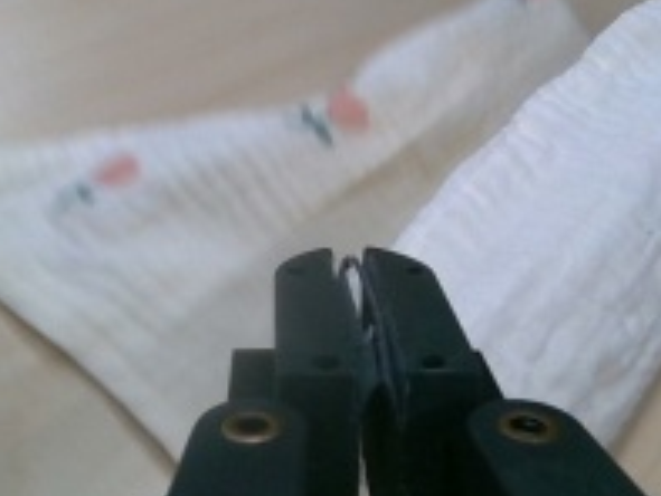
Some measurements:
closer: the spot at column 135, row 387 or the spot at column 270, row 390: spot at column 270, row 390
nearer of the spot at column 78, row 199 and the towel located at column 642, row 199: towel located at column 642, row 199
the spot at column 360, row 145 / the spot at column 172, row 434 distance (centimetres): 13.8
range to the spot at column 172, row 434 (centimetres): 17.7
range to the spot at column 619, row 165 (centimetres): 19.6
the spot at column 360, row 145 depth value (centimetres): 27.4
